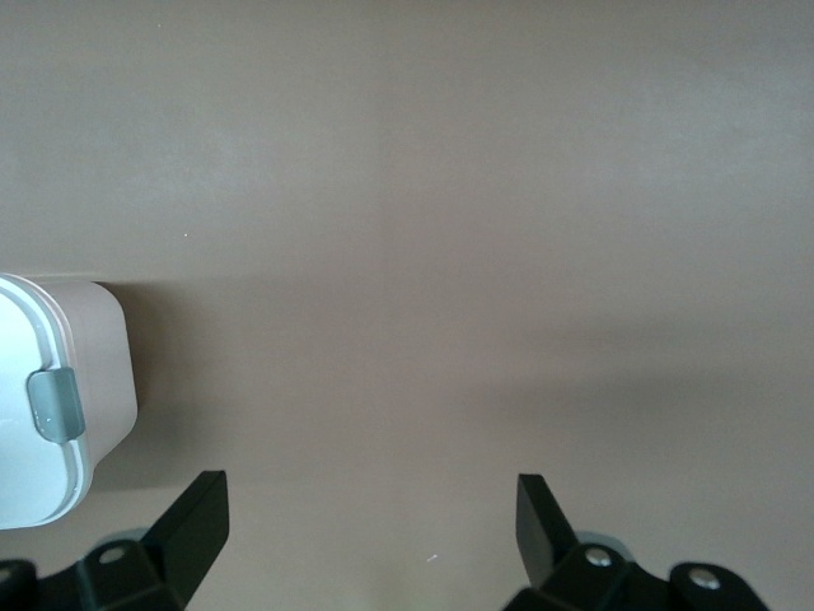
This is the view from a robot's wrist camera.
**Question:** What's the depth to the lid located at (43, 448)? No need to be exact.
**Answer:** 42 centimeters.

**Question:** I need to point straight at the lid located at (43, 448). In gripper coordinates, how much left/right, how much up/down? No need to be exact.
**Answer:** Left: 30 centimeters / down: 9 centimeters.

